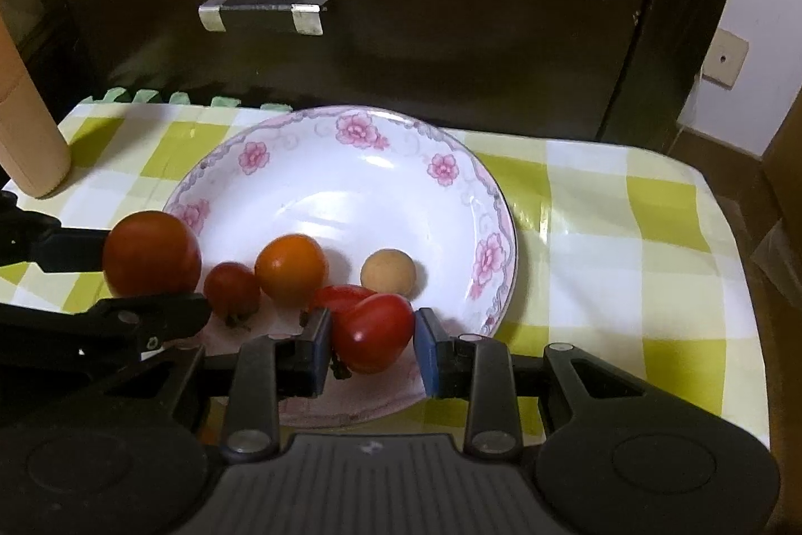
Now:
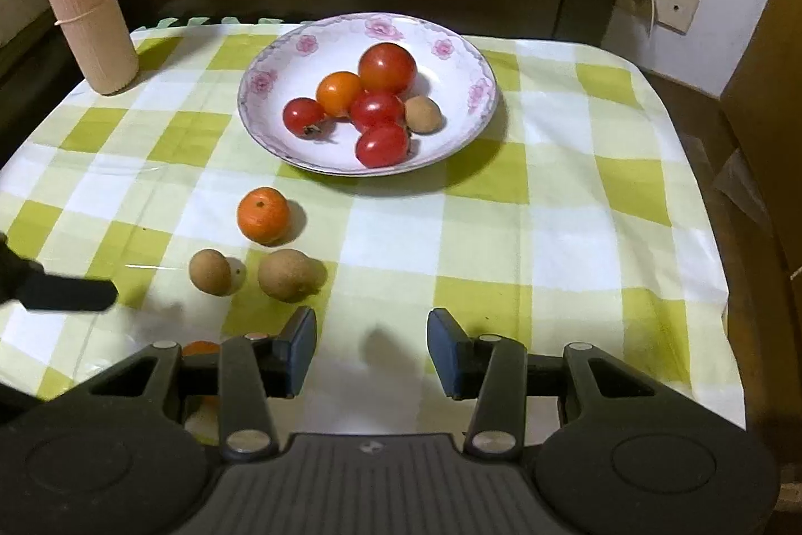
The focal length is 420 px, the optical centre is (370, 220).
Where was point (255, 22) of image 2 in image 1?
[207, 102]
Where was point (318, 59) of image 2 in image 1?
[269, 177]
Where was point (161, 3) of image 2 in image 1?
[111, 65]
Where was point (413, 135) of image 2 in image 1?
hidden
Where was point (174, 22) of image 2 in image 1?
[121, 94]
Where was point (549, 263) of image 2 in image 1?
hidden
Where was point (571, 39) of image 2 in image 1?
[623, 140]
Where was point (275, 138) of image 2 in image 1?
hidden
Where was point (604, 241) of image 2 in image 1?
hidden
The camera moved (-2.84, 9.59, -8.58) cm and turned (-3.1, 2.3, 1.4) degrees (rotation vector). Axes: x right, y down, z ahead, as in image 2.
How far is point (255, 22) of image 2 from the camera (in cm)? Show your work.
Same point in image 1: (207, 102)
Lens distortion: too large to triangulate
Depth by eye ~ 39.9 cm
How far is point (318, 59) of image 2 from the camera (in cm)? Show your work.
Same point in image 1: (269, 177)
Lens distortion: too large to triangulate
Depth by eye ~ 32.8 cm
